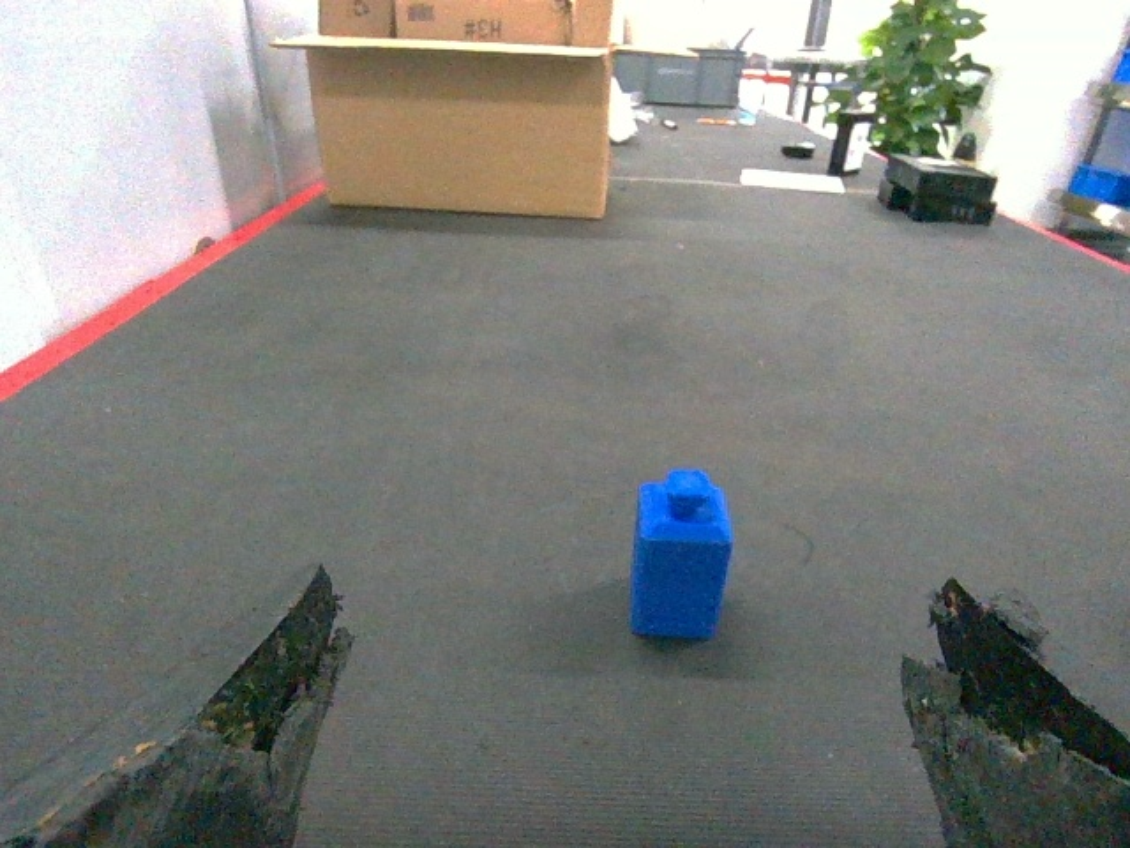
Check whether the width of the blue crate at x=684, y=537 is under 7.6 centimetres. Yes.
